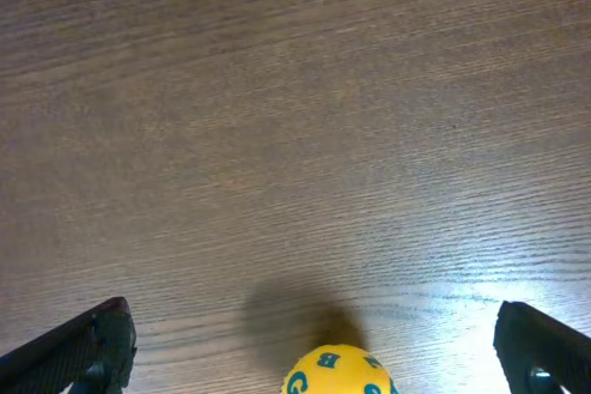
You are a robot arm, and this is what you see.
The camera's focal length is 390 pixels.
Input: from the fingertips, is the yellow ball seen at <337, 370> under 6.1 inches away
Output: Yes
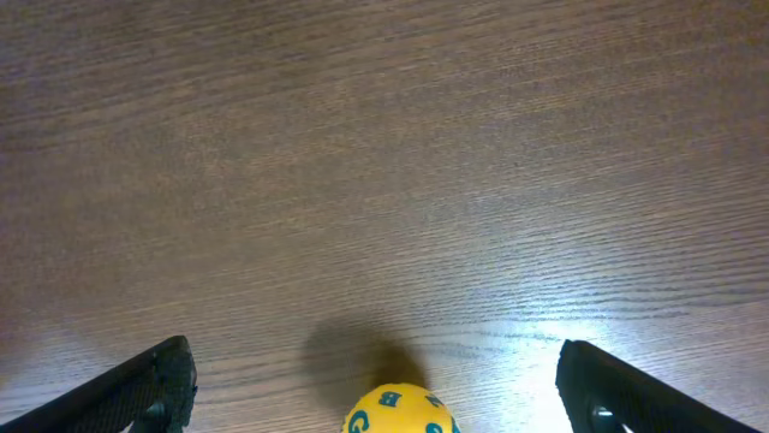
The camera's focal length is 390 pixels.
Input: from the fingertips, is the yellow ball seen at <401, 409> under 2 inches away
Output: No
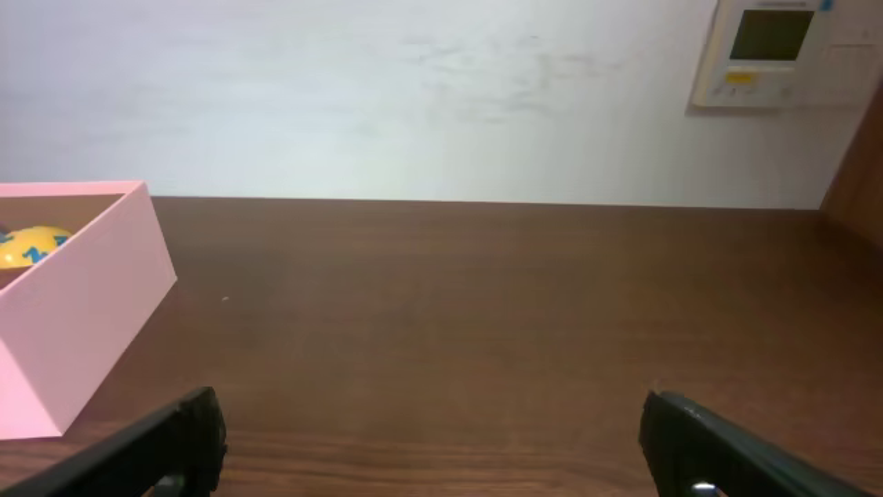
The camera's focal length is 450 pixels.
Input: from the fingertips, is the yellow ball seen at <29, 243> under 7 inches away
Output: No
